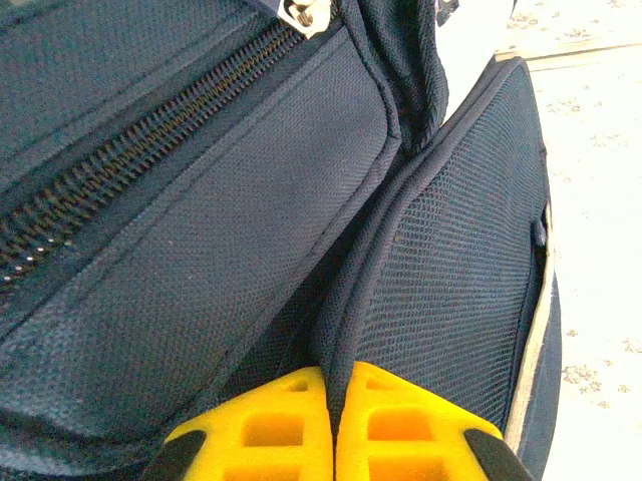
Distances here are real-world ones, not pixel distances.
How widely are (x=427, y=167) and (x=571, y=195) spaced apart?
566 millimetres

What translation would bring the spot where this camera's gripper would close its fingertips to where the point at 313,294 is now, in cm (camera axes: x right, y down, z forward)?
(-0.5, -2.0, 1.9)

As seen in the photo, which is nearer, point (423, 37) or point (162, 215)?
point (162, 215)

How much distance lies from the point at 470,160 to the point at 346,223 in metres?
0.06

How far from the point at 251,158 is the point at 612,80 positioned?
69.4 centimetres

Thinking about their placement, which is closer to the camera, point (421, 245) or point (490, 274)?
point (421, 245)

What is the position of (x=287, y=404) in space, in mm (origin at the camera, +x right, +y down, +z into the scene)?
(-7, 30, 72)

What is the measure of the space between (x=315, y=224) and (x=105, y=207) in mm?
50

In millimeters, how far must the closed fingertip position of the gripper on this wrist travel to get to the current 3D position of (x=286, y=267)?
31

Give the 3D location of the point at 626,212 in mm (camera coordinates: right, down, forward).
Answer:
(415, -39, 537)

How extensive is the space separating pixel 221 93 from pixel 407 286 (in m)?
0.07

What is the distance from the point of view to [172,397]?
7.9 cm

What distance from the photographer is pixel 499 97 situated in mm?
162

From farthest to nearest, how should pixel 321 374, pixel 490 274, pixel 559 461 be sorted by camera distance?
pixel 559 461, pixel 490 274, pixel 321 374

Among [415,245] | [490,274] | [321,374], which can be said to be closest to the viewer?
[321,374]

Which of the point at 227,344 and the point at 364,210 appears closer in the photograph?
the point at 227,344

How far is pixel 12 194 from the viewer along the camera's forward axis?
6.4 centimetres

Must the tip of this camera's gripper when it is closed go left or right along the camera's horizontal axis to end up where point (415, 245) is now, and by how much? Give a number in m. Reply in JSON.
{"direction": "right", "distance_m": 0.025}

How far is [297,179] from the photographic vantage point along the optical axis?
100mm

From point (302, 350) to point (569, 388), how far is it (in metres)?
0.57

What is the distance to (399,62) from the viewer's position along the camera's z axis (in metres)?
0.12

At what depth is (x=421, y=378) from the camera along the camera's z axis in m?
0.12

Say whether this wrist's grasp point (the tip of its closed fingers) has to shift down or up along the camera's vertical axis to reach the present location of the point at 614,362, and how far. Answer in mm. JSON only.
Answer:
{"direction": "down", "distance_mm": 124}

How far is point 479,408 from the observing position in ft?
0.46

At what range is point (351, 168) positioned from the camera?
113 millimetres

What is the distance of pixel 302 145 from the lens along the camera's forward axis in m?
0.10

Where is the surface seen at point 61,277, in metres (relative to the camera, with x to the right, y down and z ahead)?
(-0.044, 0.006, 0.065)
